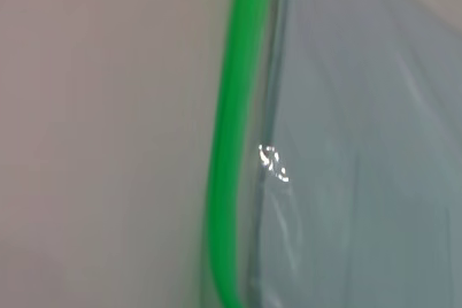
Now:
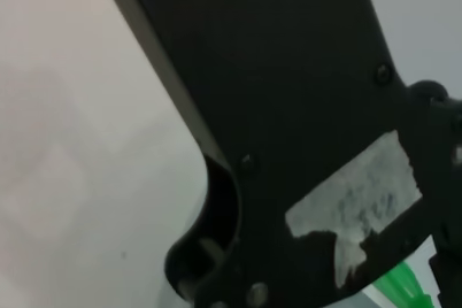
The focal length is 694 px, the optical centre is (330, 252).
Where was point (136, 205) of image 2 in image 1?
out of view
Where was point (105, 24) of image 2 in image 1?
out of view
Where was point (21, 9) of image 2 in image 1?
out of view
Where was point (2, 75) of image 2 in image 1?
out of view
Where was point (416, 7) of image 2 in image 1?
out of view
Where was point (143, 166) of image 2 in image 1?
out of view
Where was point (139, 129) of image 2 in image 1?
out of view
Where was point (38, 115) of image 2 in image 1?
out of view
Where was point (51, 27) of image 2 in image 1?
out of view
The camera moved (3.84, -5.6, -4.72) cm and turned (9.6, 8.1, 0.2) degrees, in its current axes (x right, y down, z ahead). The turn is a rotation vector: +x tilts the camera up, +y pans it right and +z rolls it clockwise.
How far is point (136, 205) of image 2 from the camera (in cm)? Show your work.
Same point in image 1: out of view, so can't triangulate
Depth: about 34.0 cm
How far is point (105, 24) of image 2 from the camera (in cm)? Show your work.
Same point in image 1: out of view, so can't triangulate
Depth: about 37.1 cm
